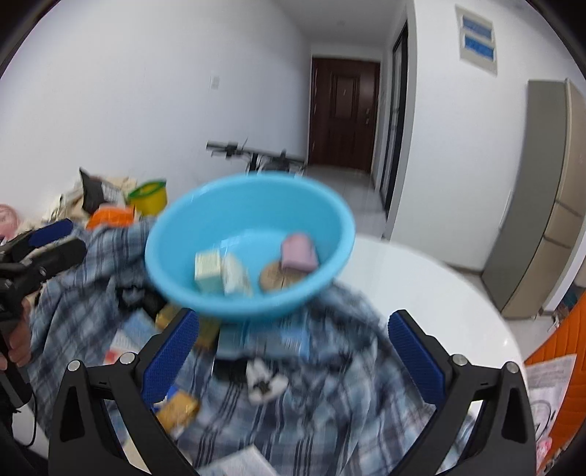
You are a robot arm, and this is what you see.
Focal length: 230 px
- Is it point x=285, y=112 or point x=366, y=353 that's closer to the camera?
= point x=366, y=353
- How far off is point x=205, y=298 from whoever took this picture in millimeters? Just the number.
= 214
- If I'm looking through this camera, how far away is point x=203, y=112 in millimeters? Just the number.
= 1126
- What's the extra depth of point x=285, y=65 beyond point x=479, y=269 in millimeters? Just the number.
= 601
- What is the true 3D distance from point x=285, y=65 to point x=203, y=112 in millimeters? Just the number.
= 1692
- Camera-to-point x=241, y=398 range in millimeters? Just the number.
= 217
